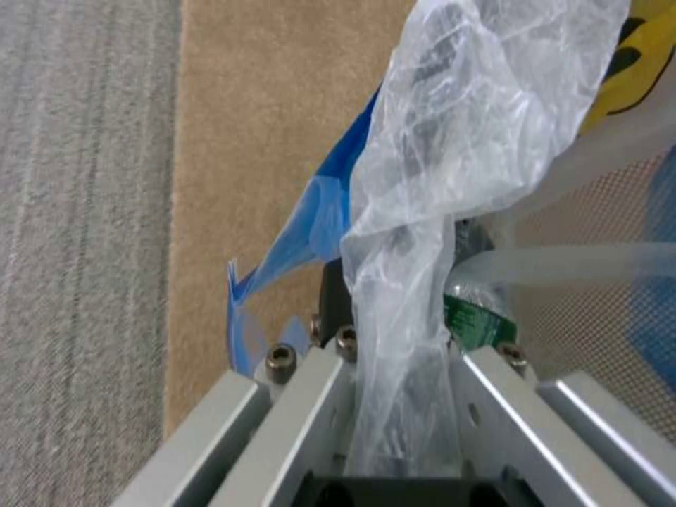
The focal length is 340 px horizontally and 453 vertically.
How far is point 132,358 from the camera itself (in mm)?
369

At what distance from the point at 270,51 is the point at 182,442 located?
1.746 ft

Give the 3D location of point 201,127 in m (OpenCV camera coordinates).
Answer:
(-0.187, -0.131, 0.466)

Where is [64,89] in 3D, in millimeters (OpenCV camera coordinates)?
(-373, -170, 461)

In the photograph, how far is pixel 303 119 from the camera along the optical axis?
19.34 inches

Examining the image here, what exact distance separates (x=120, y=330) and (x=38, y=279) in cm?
10.6

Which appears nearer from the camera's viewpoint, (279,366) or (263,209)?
(279,366)

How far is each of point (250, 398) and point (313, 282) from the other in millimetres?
337

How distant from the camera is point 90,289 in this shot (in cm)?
38.6

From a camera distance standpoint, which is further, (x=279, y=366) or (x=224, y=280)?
(x=224, y=280)

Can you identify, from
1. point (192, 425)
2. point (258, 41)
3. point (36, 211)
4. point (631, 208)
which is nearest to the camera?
point (192, 425)

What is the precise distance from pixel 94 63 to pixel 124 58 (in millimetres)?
39

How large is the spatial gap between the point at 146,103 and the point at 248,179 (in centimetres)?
16.9

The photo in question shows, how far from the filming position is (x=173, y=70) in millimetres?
493

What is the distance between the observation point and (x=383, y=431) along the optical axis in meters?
0.094

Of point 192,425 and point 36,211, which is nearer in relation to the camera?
point 192,425

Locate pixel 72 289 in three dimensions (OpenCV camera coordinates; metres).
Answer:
(-0.300, 0.029, 0.383)

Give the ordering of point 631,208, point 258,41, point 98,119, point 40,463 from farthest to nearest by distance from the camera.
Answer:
point 258,41, point 98,119, point 40,463, point 631,208

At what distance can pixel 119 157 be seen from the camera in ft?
1.441

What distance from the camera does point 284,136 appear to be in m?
0.479

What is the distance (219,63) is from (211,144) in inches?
4.35

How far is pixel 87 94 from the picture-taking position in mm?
463

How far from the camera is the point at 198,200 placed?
432 mm
